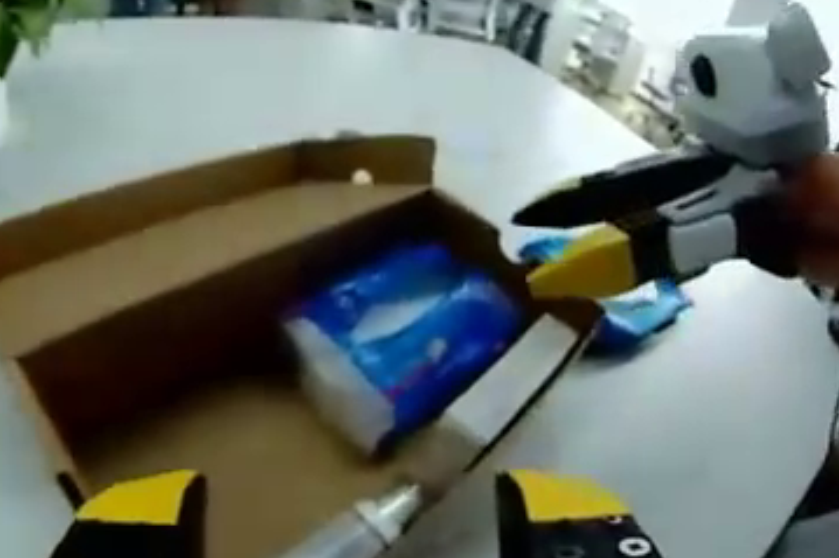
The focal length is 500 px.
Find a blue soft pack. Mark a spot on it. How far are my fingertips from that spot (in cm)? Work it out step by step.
Where the fingertips would meet: at (346, 452), depth ~ 12.4 cm
Blue soft pack: at (393, 339), depth ~ 27.1 cm
Ahead = object depth - fingertip depth = 27.1 - 12.4 = 14.7 cm
Right of the fingertips ~ 2.3 cm
Down from the fingertips ~ -0.7 cm
Straight-line distance = sqrt(ahead**2 + right**2 + down**2) = sqrt(14.7**2 + 2.3**2 + (-0.7)**2) = 14.9 cm
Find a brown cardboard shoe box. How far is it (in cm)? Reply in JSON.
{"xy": [129, 304], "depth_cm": 21.3}
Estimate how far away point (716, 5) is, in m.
3.482
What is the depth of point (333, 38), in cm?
94.9
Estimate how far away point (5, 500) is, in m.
0.195
